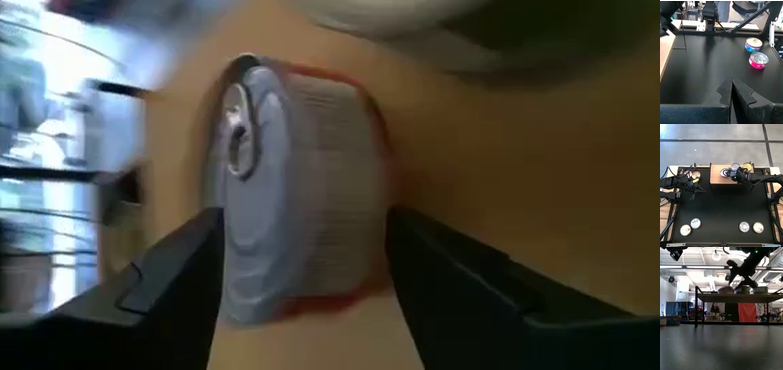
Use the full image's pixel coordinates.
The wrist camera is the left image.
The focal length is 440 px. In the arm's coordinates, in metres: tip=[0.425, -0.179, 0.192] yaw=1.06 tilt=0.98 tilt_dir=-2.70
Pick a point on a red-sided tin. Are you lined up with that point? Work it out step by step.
Red-sided tin: at (300, 198)
Where the gripper would land, going straight down: (311, 222)
Gap right in the image ≈ -0.001 m
Gap up in the image ≈ 0.006 m
Image right, in the arm's axes = (cos(yaw), sin(yaw)) = (cos(1.06), sin(1.06)) = (0.489, 0.872)
Image up, in the arm's axes = (-sin(yaw), cos(yaw)) = (-0.872, 0.489)
Move = gap right × image right + gap up × image up = -0.001 × (0.489, 0.872) + 0.006 × (-0.872, 0.489) = (-0.006, 0.002) m
Target = tip + move = (0.425, -0.179) + (-0.006, 0.002) = (0.419, -0.177) m
Length of the move = √((-0.006)² + 0.002²) = 0.006 m
Lined up (within 0.02 m)? 0.006 < 0.02, so yes
